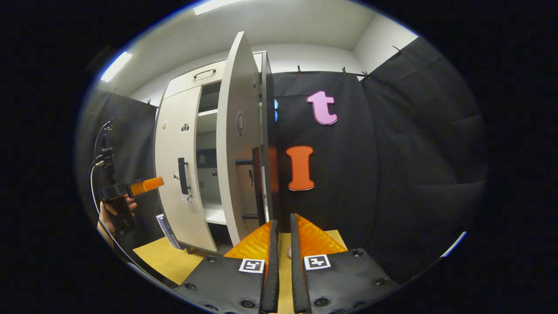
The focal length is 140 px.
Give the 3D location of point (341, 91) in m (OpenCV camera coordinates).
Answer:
(0.417, -0.526, 0.771)

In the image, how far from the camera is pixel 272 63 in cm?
110.8

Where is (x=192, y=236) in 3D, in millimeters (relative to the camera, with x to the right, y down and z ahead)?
(-370, 365, 419)

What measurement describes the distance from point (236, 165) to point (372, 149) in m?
0.823

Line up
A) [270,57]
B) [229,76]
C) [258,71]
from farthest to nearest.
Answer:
[270,57] → [258,71] → [229,76]

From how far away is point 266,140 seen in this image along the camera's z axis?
0.377 m

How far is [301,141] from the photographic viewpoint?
79.8cm

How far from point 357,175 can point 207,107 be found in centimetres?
96.7

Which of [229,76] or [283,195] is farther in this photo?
[283,195]

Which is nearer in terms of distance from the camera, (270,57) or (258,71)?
(258,71)

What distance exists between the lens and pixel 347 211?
744 millimetres

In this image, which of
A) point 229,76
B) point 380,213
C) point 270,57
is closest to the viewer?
point 229,76

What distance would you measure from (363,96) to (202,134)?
105.9 cm

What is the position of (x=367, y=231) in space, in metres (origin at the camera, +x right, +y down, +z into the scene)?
(0.601, 0.553, 0.696)

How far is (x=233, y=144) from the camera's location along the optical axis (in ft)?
0.624

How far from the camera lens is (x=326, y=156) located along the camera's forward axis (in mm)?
777

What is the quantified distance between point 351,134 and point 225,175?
79.5cm

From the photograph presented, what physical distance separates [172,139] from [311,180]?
738 mm

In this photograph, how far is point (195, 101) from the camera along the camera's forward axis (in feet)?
1.355

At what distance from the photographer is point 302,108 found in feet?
2.603

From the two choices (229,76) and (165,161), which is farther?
(165,161)

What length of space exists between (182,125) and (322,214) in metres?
0.903

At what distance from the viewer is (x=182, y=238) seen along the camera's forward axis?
1.388 ft
